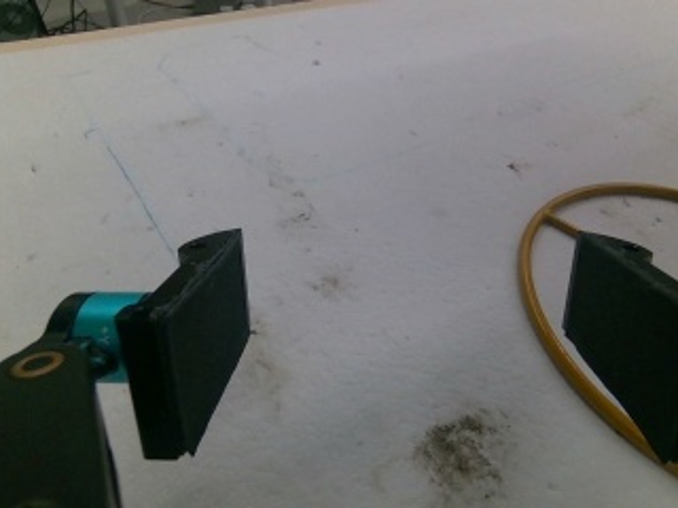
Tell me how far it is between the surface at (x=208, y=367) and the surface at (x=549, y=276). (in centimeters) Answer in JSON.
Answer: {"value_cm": 15.5}
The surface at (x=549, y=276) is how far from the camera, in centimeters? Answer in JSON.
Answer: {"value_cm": 18.9}
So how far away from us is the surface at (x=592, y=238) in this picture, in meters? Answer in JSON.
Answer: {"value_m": 0.094}
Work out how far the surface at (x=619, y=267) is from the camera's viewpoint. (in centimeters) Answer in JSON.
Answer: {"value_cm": 8.4}
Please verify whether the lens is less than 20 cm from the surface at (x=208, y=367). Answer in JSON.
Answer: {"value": true}
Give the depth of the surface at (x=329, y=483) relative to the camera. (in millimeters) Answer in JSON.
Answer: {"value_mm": 129}
